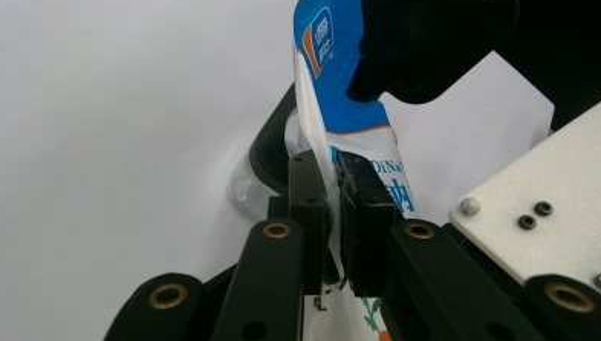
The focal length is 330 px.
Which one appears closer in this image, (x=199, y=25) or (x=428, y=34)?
(x=428, y=34)

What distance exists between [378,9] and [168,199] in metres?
0.17

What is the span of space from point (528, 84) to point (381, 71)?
0.35 metres

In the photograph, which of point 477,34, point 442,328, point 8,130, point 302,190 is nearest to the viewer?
point 442,328

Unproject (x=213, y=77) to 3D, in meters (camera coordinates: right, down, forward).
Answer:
(-0.069, -0.074, 0.261)

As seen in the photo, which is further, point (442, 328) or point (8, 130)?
point (8, 130)

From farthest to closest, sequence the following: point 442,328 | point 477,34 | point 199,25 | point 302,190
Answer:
point 199,25
point 477,34
point 302,190
point 442,328

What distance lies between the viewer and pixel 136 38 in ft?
0.81

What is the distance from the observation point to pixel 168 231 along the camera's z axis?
0.690ft

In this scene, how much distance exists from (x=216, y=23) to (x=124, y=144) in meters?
0.13

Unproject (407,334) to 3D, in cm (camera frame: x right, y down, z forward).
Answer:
(2.3, 3.5, 7.0)

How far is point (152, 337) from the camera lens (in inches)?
1.94

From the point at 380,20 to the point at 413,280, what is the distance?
0.15m

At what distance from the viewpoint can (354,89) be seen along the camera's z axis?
0.661ft

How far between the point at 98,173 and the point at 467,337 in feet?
0.72

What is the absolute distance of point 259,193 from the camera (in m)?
0.20

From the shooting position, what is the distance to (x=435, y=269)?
0.06 meters

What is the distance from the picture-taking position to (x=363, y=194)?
8.4 centimetres

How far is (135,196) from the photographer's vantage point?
0.21 meters

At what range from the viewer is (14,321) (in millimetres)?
167

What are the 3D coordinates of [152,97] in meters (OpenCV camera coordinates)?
(-0.107, -0.053, 0.236)

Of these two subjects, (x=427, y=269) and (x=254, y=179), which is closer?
(x=427, y=269)

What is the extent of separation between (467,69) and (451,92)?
0.21 meters
